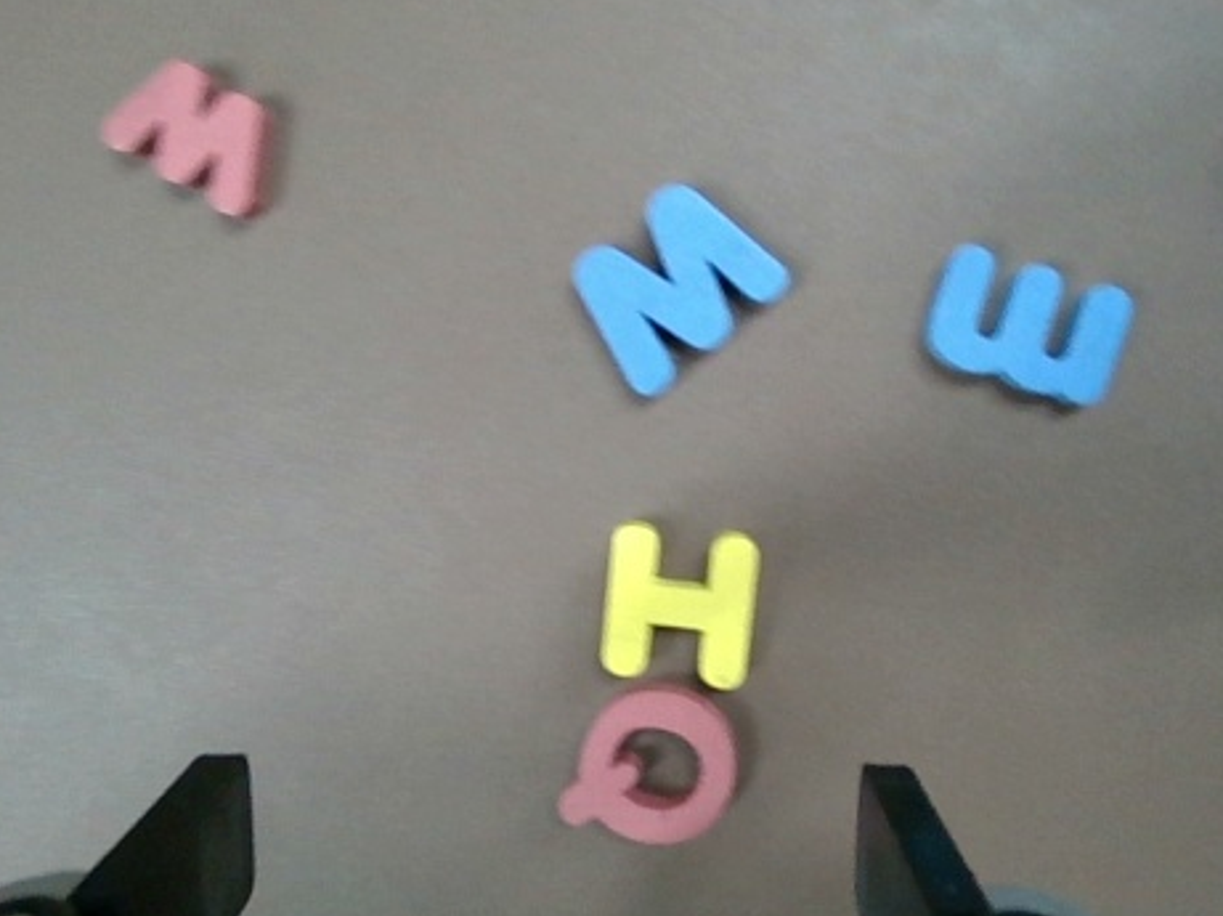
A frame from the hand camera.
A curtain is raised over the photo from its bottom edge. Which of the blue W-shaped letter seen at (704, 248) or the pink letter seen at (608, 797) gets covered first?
The pink letter
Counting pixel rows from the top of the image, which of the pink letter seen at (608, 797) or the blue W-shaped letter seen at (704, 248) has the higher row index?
The pink letter
